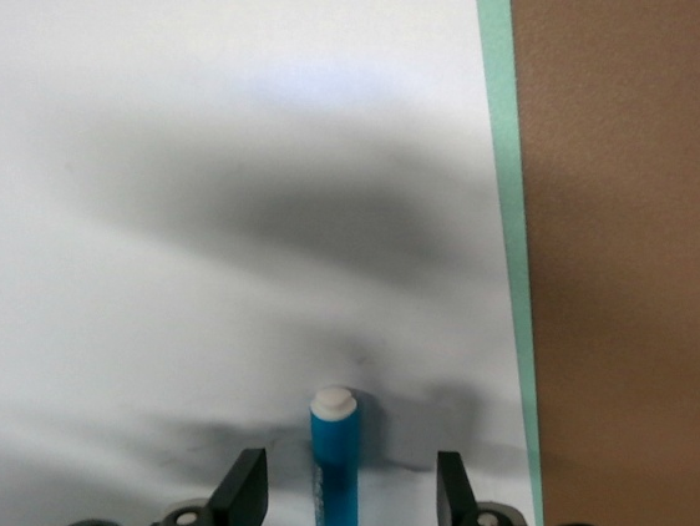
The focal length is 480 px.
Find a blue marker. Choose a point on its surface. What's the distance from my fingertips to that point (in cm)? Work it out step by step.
Where the fingertips would meet: at (354, 477), depth ≈ 16.4 cm
Blue marker: at (335, 487), depth ≈ 16.2 cm
Ahead = object depth - fingertip depth = 16.2 - 16.4 = -0.2 cm
Right of the fingertips ≈ -0.6 cm
Down from the fingertips ≈ 0.3 cm
Distance = √(ahead² + right² + down²) = √((-0.2)² + (-0.6)² + 0.3²) = 0.7 cm
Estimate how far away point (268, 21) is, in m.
0.13
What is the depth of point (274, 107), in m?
0.14
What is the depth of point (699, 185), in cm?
15.1
